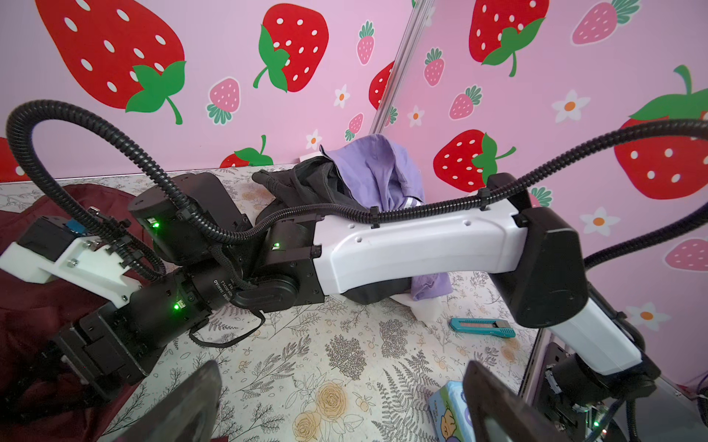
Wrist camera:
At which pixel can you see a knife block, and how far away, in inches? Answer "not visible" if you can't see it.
not visible

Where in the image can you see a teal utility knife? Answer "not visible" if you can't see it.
x=482, y=327

